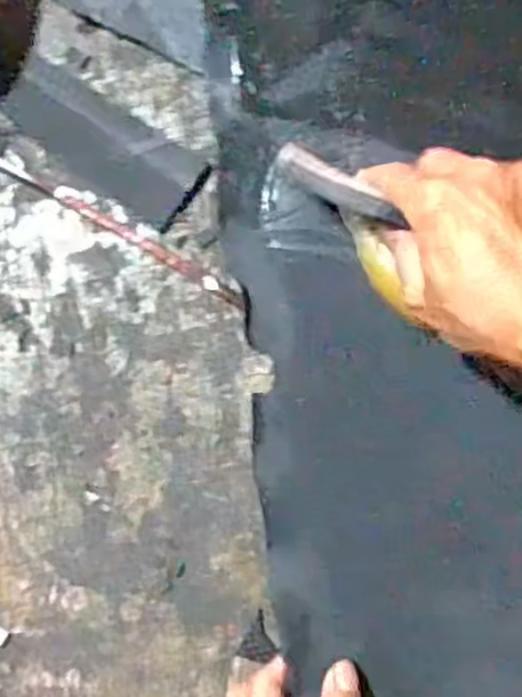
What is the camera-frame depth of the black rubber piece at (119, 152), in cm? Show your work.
Edges: (13, 87), (188, 196)
Real span across the view ≈ 12.5 cm
Span in the image = √((188 − 13)² + (196 − 87)²) = 206 px
Focal length ≈ 800 px
Depth = focal length × real span ÷ span in the image = 800 × 12.5 ÷ 206 = 48.5 cm
